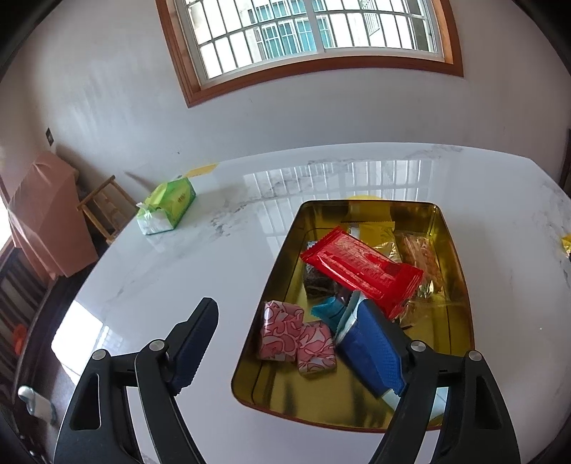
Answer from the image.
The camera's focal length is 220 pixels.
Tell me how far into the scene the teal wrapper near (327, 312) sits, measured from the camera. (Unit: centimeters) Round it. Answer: around 18 centimeters
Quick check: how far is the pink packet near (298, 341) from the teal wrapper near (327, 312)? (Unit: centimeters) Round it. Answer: around 4 centimeters
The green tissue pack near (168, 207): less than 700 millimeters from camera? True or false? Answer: true
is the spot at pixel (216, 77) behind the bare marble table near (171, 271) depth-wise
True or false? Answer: true
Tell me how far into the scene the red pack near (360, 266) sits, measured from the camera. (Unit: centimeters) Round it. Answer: around 19 centimeters
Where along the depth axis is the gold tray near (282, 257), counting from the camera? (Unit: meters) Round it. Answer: around 0.22 meters
